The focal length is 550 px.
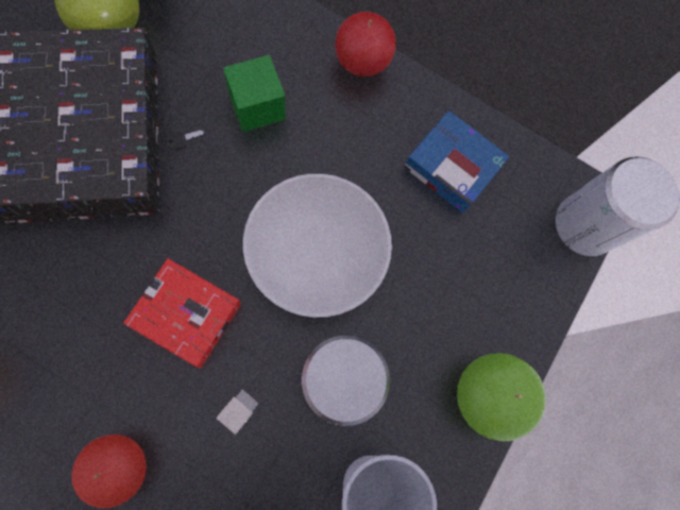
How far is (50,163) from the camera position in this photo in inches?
21.05

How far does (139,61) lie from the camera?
57.0 centimetres

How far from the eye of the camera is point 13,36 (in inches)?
22.22

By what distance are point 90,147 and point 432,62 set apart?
74.9 cm

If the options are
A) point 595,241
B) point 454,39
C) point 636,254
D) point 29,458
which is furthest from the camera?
point 636,254

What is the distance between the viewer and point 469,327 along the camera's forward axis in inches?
23.01

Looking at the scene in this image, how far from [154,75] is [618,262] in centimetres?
115.1

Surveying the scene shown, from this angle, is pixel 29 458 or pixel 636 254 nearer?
pixel 29 458

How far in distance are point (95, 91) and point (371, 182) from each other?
0.30 metres

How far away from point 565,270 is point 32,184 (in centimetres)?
55.8

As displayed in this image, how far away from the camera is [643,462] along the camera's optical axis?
0.71m

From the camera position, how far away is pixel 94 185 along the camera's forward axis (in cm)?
53.3

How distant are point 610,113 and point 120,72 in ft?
2.59

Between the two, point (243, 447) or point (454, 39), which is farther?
point (454, 39)

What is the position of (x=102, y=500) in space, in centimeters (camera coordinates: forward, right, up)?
(47.0, -20.3, -21.0)

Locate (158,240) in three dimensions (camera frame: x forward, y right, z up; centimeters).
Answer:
(57.9, -19.1, 1.5)

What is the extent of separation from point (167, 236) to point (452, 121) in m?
0.33

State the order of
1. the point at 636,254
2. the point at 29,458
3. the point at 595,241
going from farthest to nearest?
1. the point at 636,254
2. the point at 595,241
3. the point at 29,458

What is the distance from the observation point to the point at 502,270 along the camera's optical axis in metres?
0.60

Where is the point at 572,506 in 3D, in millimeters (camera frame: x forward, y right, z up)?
(795, 336, -363)

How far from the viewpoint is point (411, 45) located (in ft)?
3.55

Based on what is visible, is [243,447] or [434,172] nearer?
[243,447]

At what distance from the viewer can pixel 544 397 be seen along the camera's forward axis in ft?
1.68
